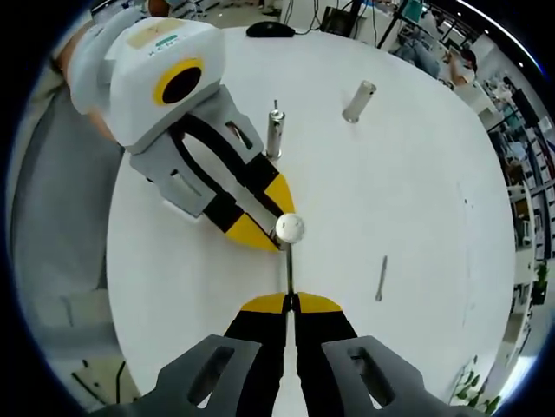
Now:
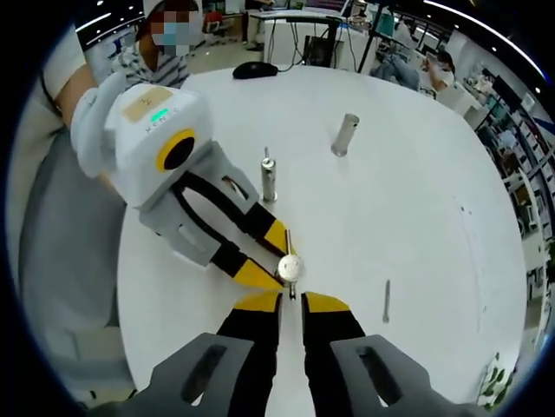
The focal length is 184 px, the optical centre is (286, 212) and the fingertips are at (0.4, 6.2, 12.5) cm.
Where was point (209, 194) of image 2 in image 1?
[210, 141]
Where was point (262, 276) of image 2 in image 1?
[257, 235]
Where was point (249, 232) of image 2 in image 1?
[248, 186]
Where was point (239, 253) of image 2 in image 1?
[235, 206]
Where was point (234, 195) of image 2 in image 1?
[237, 142]
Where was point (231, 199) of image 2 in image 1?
[233, 146]
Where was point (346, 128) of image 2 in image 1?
[361, 94]
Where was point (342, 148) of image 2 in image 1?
[354, 115]
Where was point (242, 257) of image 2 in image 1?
[237, 211]
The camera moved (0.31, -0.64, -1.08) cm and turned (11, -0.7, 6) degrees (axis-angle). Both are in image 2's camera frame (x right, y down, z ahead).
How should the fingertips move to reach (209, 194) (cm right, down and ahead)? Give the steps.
Same point in image 1: (210, 141)
Lens distortion: too large to triangulate
Depth ~ 14.1 cm
Right of the camera ~ -6.3 cm
Down from the camera ~ -1.5 cm
Offset = (right, down, depth) - fingertips = (-6.3, -1.5, 14.1) - (0.4, 6.2, 12.5) = (-6.7, -7.7, 1.6) cm
Between the fingers? no
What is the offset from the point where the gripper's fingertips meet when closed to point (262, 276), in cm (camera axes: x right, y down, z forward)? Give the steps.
Same point in image 1: (257, 235)
Lens distortion: small
Without the rotation = (257, 235) rotated by (-11, 0.7, -6) degrees = (263, 275)
Disparity in x = 263 - 262 = 1 px, too small to triangulate
Depth ~ 13.8 cm
Right of the camera ~ -1.9 cm
Down from the camera ~ 5.0 cm
Offset = (right, down, depth) - fingertips = (-1.9, 5.0, 13.8) - (0.4, 6.2, 12.5) = (-2.3, -1.2, 1.3) cm
Between the fingers? maybe
